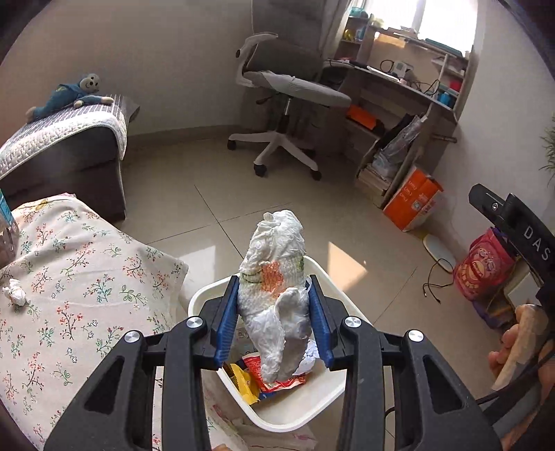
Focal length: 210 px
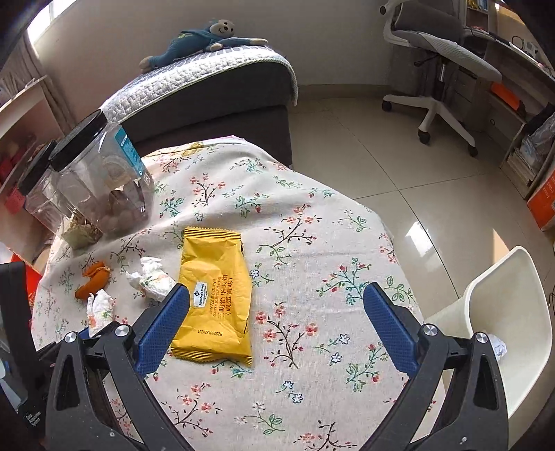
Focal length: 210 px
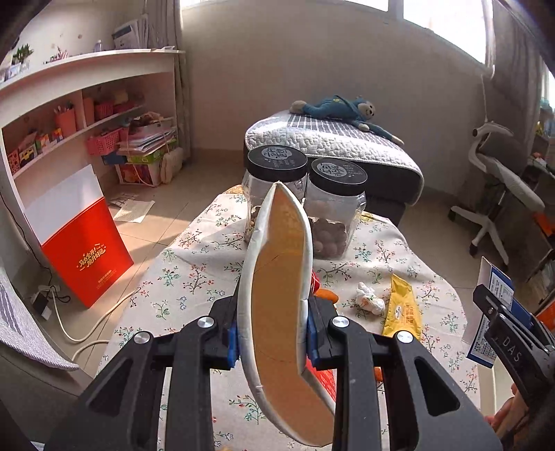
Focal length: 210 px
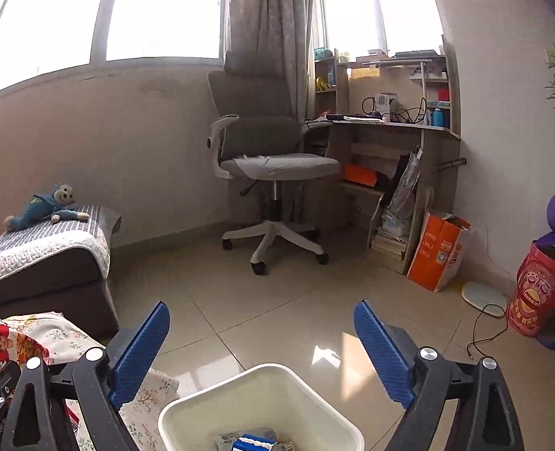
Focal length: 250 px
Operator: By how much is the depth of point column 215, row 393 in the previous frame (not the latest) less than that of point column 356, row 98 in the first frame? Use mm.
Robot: 1028
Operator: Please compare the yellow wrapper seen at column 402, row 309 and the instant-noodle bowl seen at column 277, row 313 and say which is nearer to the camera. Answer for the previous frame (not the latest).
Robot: instant-noodle bowl
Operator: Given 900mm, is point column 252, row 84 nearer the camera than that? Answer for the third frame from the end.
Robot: yes
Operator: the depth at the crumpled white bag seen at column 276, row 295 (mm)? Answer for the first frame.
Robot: 104
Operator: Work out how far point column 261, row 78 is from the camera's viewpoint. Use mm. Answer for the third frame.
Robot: 947
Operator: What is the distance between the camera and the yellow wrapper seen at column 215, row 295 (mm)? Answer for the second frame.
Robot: 182
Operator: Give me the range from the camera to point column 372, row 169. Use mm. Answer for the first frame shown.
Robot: 1113
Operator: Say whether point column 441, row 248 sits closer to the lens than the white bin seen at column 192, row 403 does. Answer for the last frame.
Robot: no
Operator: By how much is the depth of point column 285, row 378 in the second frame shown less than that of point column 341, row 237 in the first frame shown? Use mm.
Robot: 709
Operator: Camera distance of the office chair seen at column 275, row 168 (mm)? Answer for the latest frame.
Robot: 912
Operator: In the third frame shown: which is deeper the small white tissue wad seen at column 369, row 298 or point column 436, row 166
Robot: point column 436, row 166
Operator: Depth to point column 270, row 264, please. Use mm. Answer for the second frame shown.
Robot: 205
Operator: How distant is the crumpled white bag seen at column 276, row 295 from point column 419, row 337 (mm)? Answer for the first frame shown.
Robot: 70
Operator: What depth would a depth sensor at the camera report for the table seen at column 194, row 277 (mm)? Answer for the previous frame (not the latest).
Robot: 331
